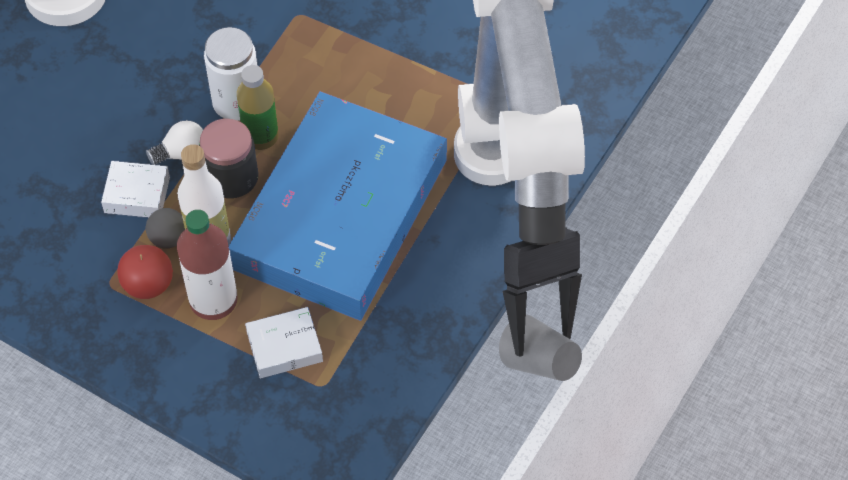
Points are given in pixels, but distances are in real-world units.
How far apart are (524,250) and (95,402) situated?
131.7cm

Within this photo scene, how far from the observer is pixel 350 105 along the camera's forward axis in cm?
269.5

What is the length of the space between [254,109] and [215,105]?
11.9 centimetres

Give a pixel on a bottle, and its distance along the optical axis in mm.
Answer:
[257,107], 2635 mm

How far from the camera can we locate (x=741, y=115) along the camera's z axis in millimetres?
2522

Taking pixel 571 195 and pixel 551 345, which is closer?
pixel 551 345

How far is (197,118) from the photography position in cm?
275.5

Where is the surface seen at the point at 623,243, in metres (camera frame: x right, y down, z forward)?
(0.368, 0.006, 3.462)

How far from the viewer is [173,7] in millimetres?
2862

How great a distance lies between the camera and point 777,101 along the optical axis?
8.799 ft

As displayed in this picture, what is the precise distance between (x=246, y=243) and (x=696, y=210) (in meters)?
0.613

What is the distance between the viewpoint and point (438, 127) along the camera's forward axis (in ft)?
9.005

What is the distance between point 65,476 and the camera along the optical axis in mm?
3226

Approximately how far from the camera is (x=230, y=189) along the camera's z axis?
104.54 inches

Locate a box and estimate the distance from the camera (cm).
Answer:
[135,189], 265.5 cm

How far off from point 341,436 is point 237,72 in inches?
21.43

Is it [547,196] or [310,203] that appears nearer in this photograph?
[547,196]

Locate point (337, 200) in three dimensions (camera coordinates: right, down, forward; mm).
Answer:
(-120, -55, 2612)
